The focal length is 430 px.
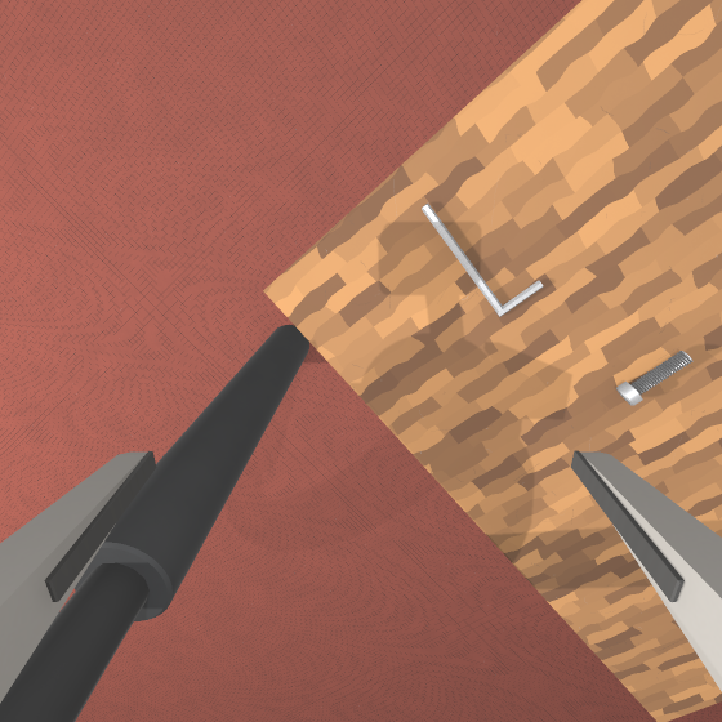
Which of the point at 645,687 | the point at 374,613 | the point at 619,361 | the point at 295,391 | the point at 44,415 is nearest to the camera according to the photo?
the point at 619,361

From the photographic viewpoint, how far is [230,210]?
2.887 feet

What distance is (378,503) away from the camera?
1113 mm

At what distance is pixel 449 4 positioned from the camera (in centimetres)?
73.4

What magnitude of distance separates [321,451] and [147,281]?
558mm

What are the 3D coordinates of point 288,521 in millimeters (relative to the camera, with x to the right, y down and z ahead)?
(-195, 430, 1154)

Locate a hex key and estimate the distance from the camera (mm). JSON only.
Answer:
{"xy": [473, 271], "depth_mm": 269}

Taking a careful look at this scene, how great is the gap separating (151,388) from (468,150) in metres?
0.991

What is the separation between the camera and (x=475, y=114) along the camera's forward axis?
0.243m

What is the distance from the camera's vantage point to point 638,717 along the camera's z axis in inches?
52.35

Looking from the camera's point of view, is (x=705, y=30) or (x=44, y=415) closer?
(x=705, y=30)

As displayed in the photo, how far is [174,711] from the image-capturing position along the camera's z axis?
1482mm

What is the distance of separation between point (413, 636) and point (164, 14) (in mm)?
1598

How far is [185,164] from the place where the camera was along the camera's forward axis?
2.804 feet

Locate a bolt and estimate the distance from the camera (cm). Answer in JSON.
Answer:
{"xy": [653, 378], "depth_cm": 27.9}

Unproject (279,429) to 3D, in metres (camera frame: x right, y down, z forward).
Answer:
(-0.200, 0.169, 1.056)

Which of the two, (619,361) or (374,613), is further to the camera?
(374,613)

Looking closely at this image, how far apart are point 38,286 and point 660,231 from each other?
1153 millimetres

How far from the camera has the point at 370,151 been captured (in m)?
0.823
